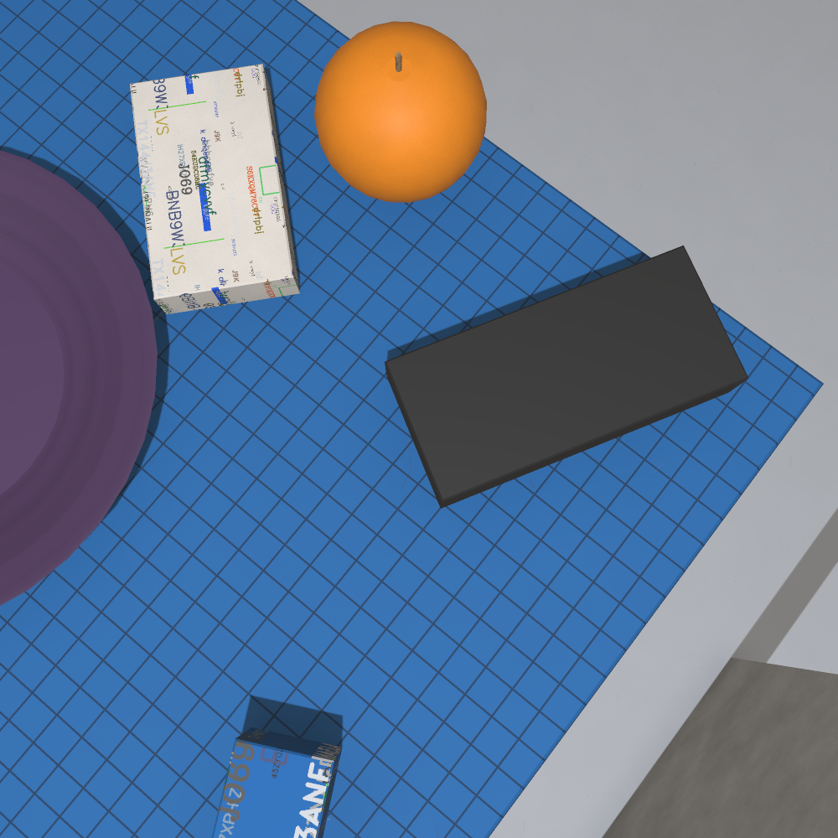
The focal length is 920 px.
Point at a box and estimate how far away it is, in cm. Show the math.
Position in the image: (213, 189)
Opposite edges: (194, 74), (228, 305)
Size in pixels = √((228 - 194)² + (305 - 74)²) = 233 px
Physical size ≈ 11.0 cm
Distance = focal length × physical size / size in pixels = 920 × 11.0 / 233 = 43.4 cm
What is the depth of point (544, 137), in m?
1.371
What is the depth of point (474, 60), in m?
1.397
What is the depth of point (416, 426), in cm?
39.2
